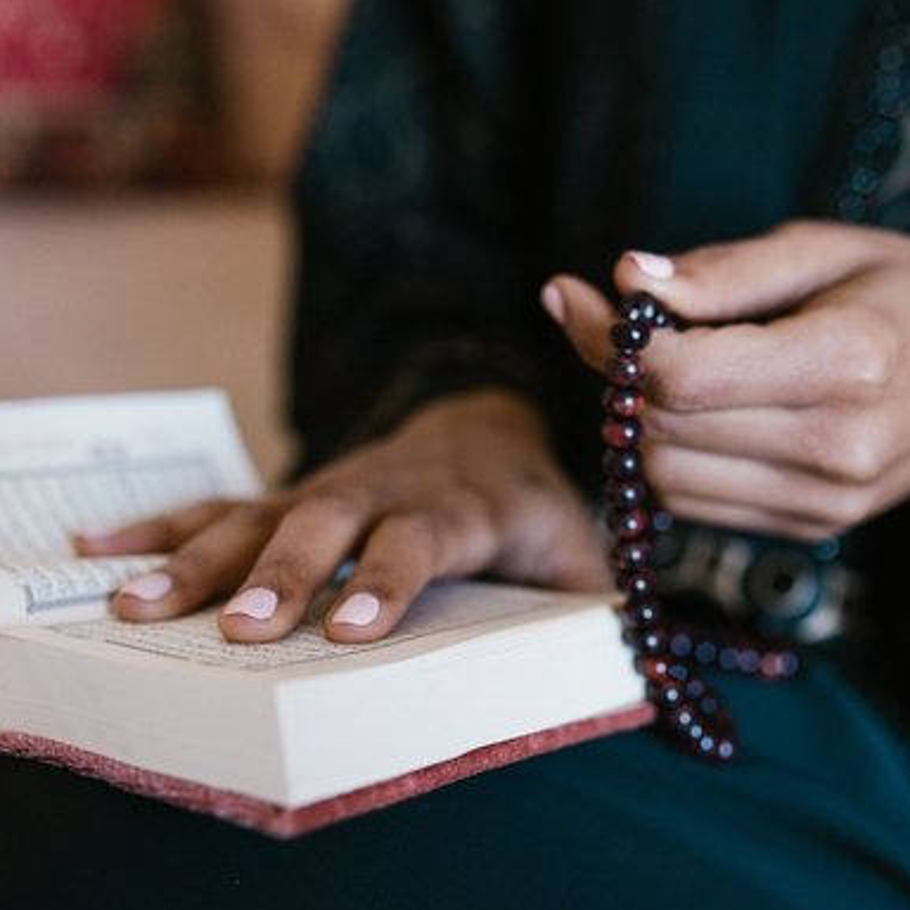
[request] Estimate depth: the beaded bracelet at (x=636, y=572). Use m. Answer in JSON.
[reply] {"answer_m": 0.598}
